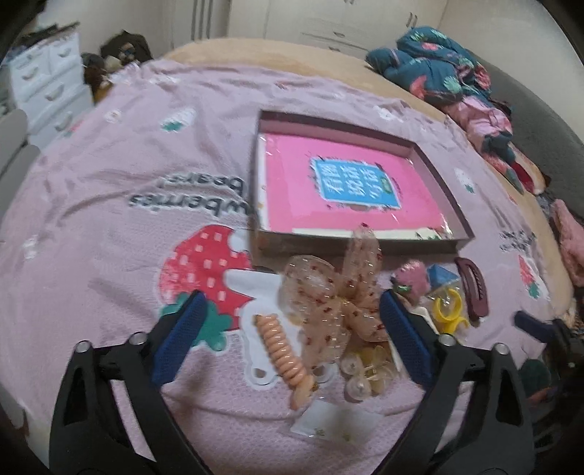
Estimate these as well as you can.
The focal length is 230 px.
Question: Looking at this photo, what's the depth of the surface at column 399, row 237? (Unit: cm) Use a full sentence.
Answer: The z-distance from the camera to the surface at column 399, row 237 is 25.9 cm.

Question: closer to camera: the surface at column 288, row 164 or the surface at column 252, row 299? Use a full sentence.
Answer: Checking the surface at column 288, row 164 against the surface at column 252, row 299, the one with less depth is the surface at column 252, row 299.

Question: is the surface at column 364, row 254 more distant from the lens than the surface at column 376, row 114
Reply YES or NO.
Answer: NO

